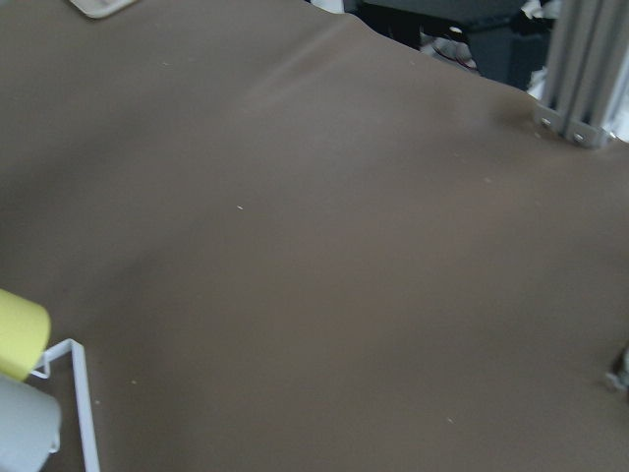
checking depth order, the spot at (x=131, y=335) or the spot at (x=88, y=123) nearer the camera?
the spot at (x=131, y=335)
Please give distance of the spot at (x=27, y=51) from the spot at (x=420, y=383). No need to be exact.
0.85 m
How far is the spot at (x=411, y=246) from me, looking through this camera? No need to be exact.
0.38 m
Which of the two, the spot at (x=606, y=78) or the spot at (x=27, y=51), is further from the camera?
the spot at (x=27, y=51)
